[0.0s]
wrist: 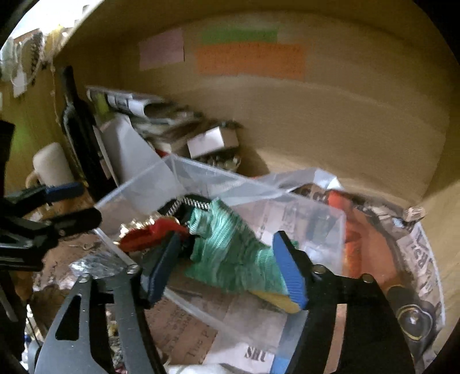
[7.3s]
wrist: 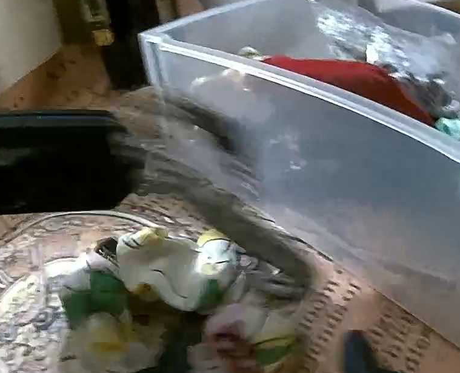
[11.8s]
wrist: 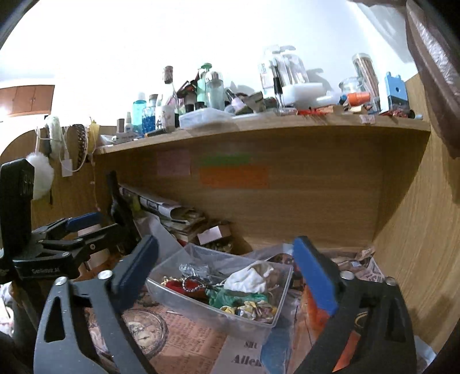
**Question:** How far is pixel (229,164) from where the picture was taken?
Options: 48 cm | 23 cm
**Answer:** 48 cm

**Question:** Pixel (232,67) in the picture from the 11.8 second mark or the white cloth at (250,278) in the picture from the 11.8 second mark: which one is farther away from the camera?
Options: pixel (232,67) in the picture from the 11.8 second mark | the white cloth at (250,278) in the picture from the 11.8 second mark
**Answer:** pixel (232,67) in the picture from the 11.8 second mark

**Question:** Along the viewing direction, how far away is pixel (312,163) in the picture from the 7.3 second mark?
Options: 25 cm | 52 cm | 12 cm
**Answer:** 12 cm

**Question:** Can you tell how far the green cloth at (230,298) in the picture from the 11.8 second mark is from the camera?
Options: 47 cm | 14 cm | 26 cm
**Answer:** 26 cm

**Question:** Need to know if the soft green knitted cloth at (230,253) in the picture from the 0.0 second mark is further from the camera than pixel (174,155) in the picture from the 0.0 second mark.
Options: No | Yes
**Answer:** No

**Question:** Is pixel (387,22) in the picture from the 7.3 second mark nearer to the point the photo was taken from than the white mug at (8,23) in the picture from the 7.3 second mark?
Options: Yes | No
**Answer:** Yes

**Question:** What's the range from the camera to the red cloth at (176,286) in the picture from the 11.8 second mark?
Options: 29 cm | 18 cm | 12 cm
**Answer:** 29 cm

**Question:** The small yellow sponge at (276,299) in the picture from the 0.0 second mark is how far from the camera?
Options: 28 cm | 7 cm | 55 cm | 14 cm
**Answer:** 14 cm

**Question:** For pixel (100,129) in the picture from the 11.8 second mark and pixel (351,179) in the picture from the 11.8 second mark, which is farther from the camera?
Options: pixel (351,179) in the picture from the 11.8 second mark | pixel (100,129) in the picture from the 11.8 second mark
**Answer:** pixel (100,129) in the picture from the 11.8 second mark

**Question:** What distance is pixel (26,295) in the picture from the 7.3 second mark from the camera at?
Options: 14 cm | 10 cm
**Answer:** 14 cm

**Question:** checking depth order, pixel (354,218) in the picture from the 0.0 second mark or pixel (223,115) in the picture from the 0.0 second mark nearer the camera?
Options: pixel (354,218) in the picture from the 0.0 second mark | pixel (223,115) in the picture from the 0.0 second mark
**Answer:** pixel (354,218) in the picture from the 0.0 second mark

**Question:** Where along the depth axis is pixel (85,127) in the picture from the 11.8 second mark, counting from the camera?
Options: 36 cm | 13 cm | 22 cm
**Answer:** 36 cm

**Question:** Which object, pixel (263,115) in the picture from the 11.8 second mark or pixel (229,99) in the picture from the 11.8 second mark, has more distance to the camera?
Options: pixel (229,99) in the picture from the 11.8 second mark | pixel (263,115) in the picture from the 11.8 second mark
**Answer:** pixel (229,99) in the picture from the 11.8 second mark

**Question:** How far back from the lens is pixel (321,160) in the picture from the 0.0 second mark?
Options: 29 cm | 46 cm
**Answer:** 29 cm

